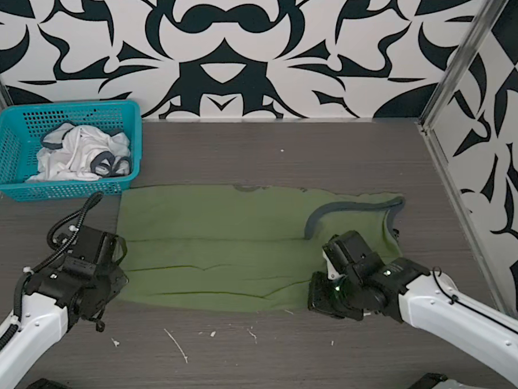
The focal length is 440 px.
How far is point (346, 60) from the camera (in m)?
1.15
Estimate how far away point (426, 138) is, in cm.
125.5
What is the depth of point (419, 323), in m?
0.58
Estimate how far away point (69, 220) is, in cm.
73.7
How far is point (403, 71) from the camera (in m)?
1.16
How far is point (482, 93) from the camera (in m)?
1.05
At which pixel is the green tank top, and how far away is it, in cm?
(204, 248), 96.2 cm
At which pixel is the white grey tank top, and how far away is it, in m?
(68, 151), 1.035 m
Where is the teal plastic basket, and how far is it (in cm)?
(49, 152), 107.7 cm
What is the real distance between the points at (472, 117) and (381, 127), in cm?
23.0
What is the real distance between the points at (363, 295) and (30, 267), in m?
0.48
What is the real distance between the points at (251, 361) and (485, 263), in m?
0.60
